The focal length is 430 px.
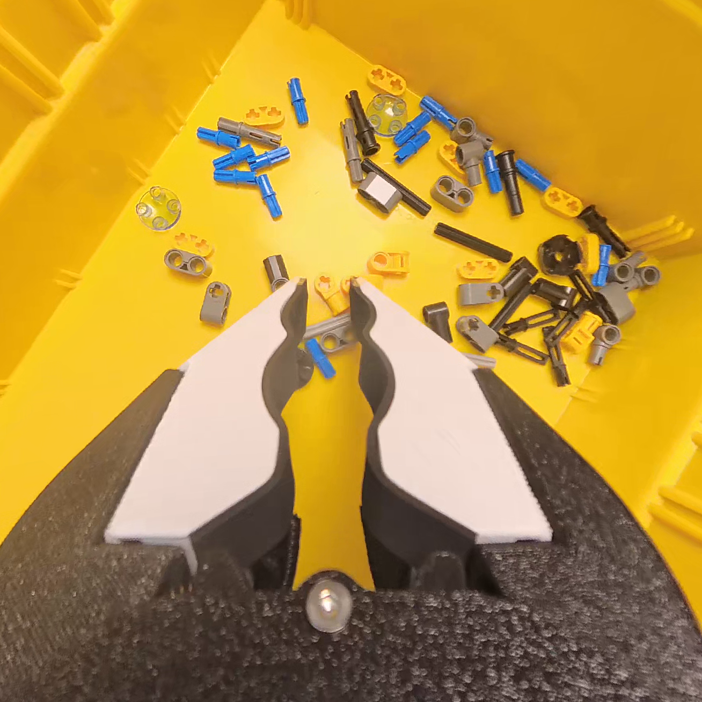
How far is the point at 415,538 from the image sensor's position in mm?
72

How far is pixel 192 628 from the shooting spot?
5.1 cm

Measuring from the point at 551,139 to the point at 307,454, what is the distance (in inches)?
5.63

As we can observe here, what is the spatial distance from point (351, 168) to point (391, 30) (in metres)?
0.047

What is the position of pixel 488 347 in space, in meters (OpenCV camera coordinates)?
(0.051, -0.002, 0.163)

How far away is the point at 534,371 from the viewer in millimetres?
172

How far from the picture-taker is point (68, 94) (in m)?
0.108

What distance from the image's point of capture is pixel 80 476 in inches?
2.79

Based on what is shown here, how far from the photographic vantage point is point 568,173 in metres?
0.159

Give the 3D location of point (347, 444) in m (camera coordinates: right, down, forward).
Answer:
(-0.002, 0.035, 0.168)

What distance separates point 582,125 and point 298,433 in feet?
0.469

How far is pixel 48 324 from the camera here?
155 mm

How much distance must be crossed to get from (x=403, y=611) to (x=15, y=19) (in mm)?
135

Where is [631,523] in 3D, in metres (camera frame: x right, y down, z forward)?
(0.042, 0.026, 0.068)

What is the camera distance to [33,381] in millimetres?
156

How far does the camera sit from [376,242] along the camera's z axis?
164 mm
